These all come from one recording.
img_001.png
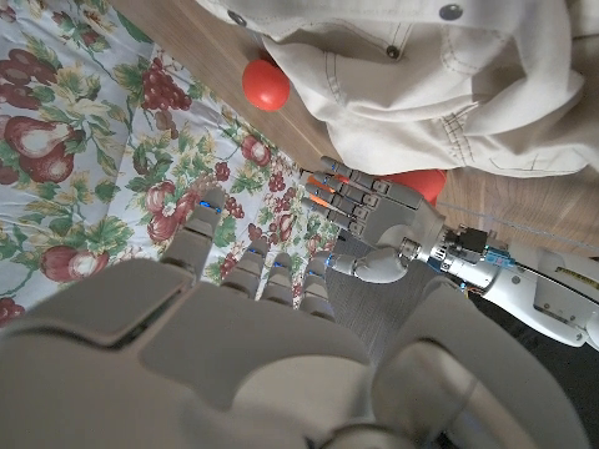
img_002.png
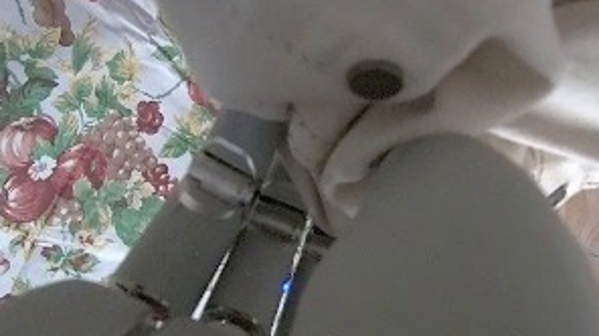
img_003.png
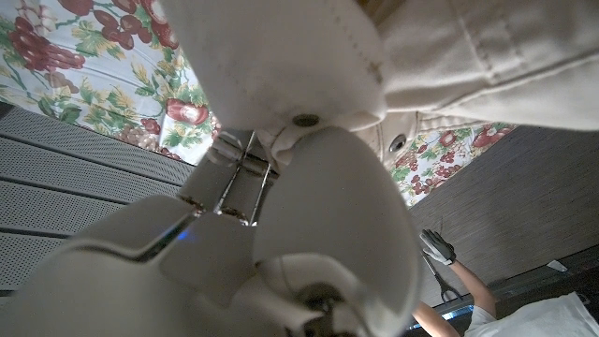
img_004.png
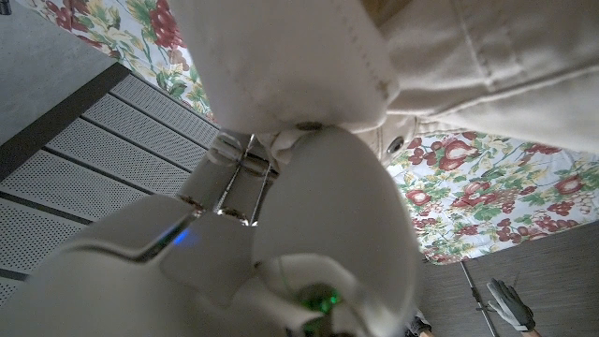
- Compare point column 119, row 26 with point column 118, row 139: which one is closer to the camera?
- point column 119, row 26
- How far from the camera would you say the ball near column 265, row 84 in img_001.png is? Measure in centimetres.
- about 36.2 centimetres
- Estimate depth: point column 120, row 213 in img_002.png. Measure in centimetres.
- about 67.4 centimetres
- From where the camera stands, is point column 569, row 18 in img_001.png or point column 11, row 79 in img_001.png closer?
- point column 569, row 18 in img_001.png
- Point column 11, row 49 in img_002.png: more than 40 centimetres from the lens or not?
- yes
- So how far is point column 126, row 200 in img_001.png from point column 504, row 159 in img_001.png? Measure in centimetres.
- about 56.3 centimetres
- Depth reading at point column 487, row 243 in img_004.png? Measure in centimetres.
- about 85.3 centimetres
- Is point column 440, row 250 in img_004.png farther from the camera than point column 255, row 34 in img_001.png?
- yes
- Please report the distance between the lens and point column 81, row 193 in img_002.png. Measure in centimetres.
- about 63.4 centimetres
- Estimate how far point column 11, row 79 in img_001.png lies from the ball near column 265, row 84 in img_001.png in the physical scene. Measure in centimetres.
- about 34.9 centimetres
